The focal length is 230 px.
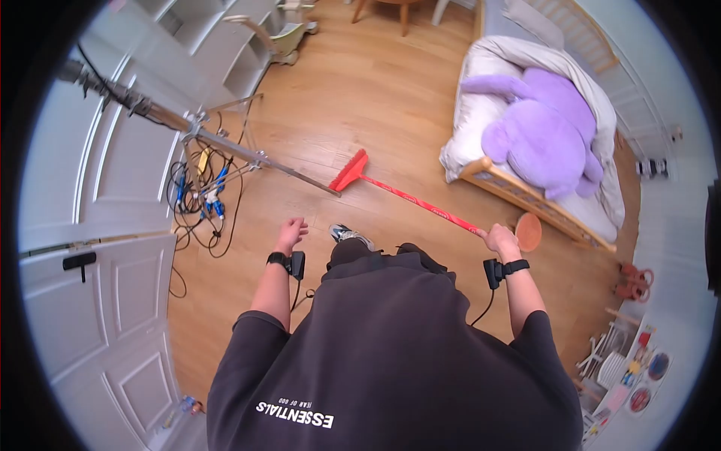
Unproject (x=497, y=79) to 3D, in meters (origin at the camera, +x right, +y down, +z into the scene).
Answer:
(0.678, -0.851, 0.898)

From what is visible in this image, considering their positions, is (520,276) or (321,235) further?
(321,235)

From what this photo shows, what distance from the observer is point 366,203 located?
1.455m

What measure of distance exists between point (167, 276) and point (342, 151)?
171.8cm

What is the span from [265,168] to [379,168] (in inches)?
29.01

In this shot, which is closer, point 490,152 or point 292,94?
point 490,152

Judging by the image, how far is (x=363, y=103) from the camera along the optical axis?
139.2cm

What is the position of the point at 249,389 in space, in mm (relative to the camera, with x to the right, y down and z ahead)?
(-147, 182, 205)

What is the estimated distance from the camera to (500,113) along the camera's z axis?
978mm

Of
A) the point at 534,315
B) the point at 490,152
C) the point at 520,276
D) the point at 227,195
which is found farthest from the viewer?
the point at 227,195

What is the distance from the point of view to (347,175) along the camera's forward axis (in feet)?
4.206

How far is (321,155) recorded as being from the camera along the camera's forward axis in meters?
1.405

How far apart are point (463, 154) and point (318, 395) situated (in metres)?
1.176

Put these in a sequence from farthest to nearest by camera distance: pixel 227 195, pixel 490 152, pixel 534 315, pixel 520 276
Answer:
pixel 227 195
pixel 490 152
pixel 520 276
pixel 534 315

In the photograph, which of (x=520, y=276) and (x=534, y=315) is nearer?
(x=534, y=315)

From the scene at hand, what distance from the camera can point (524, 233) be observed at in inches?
53.78

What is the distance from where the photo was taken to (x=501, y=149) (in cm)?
93.1

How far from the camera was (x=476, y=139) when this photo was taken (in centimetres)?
102.5

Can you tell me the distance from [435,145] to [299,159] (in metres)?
0.936

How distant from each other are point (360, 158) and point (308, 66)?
873 millimetres

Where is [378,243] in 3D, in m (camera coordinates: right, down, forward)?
(0.039, 0.036, 1.387)

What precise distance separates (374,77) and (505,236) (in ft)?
4.795

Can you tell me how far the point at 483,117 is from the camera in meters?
1.013
